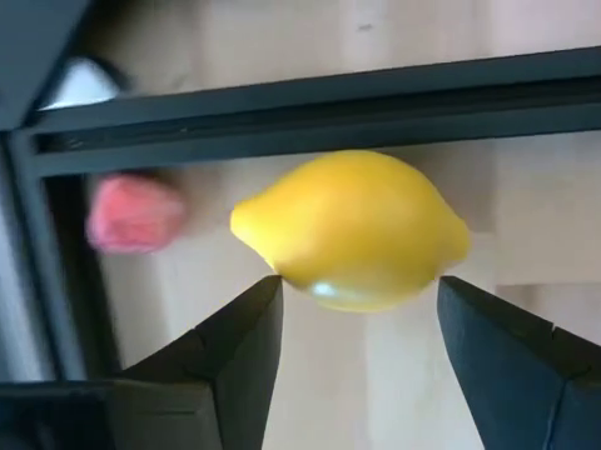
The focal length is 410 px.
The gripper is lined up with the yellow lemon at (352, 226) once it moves 1 centimeter left and 2 centimeters up.
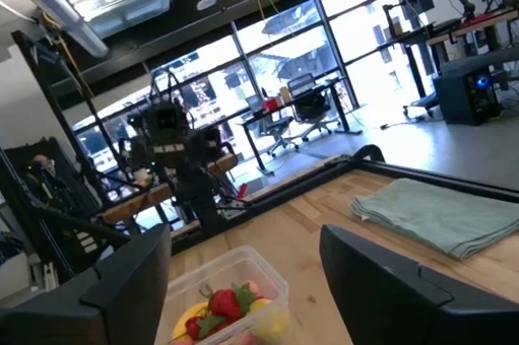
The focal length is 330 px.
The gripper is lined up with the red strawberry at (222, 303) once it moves 1 centimeter left and 21 centimeters down.
